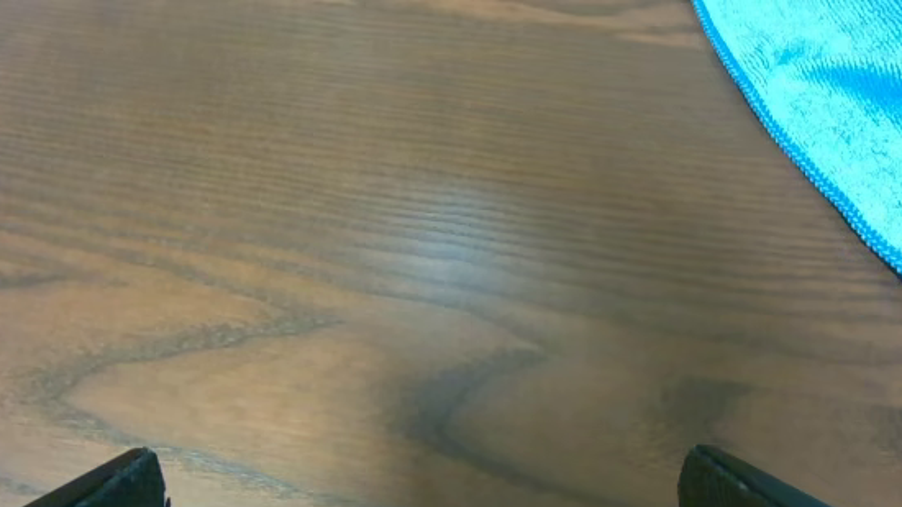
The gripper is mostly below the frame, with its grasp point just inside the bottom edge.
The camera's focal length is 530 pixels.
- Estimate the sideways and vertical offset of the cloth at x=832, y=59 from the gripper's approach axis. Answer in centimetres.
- 20.5 centimetres right, 6.8 centimetres up
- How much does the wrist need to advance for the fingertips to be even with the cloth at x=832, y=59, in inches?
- 8.4 inches
